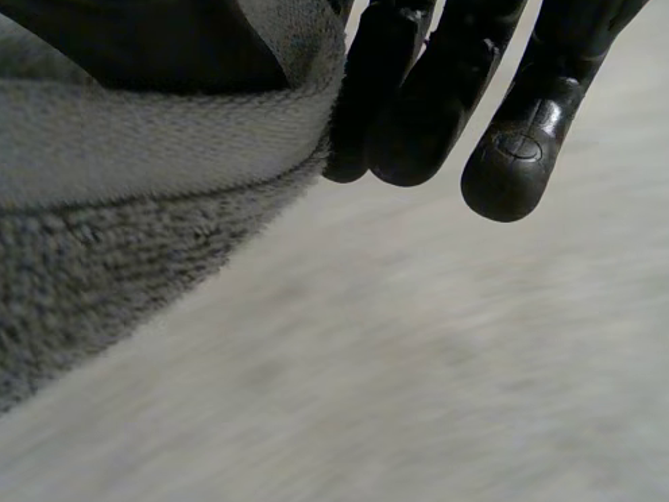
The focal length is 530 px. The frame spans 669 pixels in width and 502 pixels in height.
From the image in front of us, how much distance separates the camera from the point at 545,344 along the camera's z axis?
1.891 ft

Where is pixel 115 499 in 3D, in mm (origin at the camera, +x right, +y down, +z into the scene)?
(-200, 227, 494)

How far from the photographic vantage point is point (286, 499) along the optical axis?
1.667 feet

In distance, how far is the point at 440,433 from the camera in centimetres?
53.9

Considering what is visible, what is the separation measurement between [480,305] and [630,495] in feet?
0.77

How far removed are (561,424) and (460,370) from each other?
11.7cm

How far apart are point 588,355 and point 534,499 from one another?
0.526ft

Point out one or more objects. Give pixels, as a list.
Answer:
- towel [45,243]

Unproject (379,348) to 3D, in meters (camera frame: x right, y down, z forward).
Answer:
(0.047, 0.101, 0.557)

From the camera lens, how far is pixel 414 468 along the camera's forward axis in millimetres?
527

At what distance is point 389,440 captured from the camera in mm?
532

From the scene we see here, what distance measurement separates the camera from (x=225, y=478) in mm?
508

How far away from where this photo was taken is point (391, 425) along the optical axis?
53.7 cm

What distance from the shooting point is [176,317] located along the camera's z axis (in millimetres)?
546

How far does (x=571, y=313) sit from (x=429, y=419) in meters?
0.20
